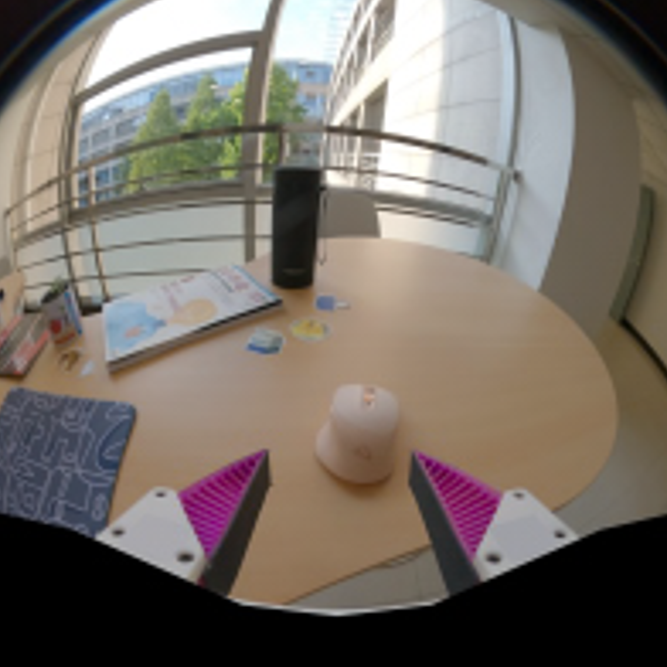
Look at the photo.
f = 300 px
### Range to the point at [222, 423]? I need it in m. Format: JSON
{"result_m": 0.27}

### Quick one: the point at [529, 178] nearer the lens than the point at [311, 318]? Format: JSON
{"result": false}

### Need the closer of the point at [393, 219] and the point at [246, 199] to the camera. Format: JSON
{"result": "point at [246, 199]"}

### I'd like to know which is nearer the camera: the point at [178, 148] or the point at [165, 430]. Format: JSON
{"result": "point at [165, 430]"}

### How far is the point at [178, 148] from the point at [165, 430]? I need it in m. Format: JSON
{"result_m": 1.73}

